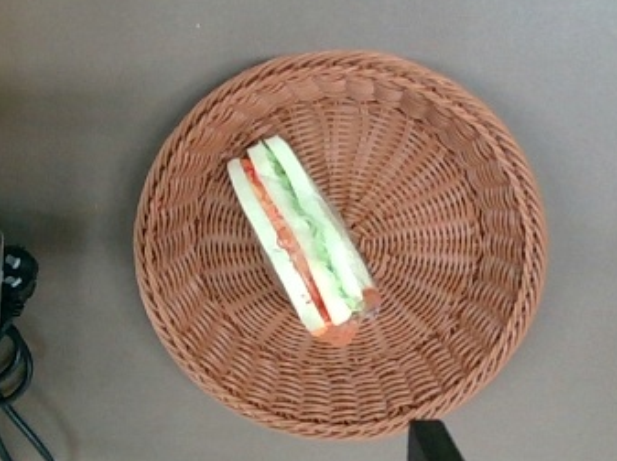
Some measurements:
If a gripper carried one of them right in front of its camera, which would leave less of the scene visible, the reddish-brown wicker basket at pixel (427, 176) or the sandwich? The reddish-brown wicker basket
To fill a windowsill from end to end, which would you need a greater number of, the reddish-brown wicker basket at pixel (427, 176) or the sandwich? The sandwich
